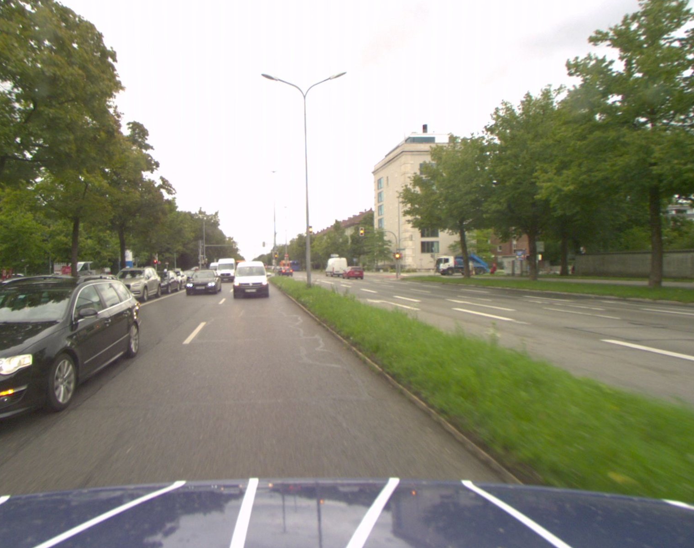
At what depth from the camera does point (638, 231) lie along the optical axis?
4075 cm

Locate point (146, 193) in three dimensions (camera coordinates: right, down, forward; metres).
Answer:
(-12.06, -4.82, 22.79)

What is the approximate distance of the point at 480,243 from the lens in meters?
77.5

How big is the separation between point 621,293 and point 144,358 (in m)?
21.0

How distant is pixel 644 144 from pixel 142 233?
2509cm

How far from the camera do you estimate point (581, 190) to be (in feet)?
81.7

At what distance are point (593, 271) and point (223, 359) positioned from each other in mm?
41043

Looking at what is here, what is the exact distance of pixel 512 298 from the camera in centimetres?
2094

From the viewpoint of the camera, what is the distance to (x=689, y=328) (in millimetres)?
12165

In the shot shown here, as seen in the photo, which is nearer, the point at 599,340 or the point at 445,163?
the point at 599,340

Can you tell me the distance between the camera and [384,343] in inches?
263

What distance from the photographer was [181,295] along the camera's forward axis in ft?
76.9

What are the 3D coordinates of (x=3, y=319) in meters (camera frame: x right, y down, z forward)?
(-5.02, 0.67, 5.12)

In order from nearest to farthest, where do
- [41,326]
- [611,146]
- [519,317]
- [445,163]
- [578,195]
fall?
1. [41,326]
2. [519,317]
3. [611,146]
4. [578,195]
5. [445,163]

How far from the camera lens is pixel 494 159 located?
27.7 metres

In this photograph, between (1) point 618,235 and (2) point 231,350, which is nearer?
(2) point 231,350

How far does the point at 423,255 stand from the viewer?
80063 mm

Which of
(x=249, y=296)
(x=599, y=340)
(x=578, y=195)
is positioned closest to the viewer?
(x=599, y=340)

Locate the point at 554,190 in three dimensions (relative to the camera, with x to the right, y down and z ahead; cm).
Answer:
(905, -384, 2176)

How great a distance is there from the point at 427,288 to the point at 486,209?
6245 millimetres

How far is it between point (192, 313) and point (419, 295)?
12.0 metres

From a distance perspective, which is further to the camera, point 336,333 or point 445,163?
point 445,163

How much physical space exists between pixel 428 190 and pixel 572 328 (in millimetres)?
26199
